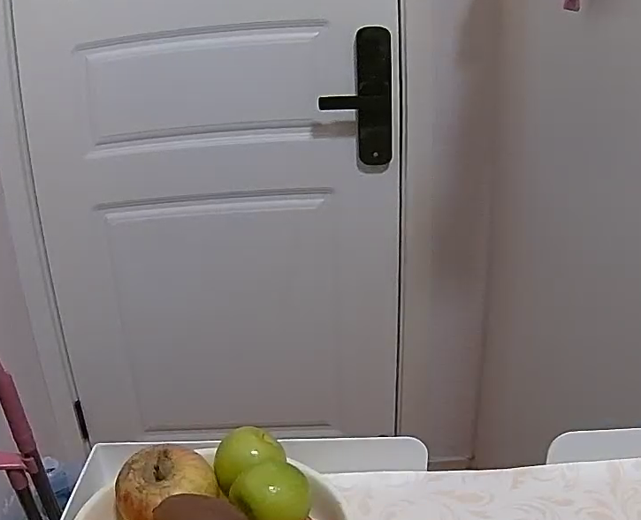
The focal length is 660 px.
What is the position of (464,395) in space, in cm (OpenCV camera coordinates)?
(33.6, 30.8, 148.7)

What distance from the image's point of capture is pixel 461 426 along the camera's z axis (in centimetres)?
151.9

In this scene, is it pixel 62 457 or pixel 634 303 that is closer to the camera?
pixel 634 303

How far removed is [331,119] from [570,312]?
0.607 m

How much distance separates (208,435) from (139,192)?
23.51 inches

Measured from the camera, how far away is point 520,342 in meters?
1.168

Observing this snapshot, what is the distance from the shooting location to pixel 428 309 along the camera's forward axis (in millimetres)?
1412

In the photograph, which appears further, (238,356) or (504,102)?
(238,356)

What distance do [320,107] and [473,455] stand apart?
2.947 feet

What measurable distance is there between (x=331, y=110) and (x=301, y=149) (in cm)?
9.9

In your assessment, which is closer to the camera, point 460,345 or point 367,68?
point 367,68

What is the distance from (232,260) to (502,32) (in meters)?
0.716

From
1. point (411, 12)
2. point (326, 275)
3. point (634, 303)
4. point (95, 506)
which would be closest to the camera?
point (95, 506)

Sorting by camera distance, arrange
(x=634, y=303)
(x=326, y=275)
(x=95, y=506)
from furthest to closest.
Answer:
(x=326, y=275)
(x=634, y=303)
(x=95, y=506)

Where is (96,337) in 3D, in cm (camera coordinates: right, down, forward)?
(-50.3, 16.1, 142.0)

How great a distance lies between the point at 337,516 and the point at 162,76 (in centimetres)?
103.3

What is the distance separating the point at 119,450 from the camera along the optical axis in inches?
19.51

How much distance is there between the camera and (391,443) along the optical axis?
506mm

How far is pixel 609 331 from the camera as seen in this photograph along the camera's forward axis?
0.783 m

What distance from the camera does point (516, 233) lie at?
1179 millimetres

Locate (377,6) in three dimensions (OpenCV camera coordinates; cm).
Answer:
(10.8, -49.7, 121.0)

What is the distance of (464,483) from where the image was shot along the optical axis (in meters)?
0.497

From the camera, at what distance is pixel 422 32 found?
4.021 ft
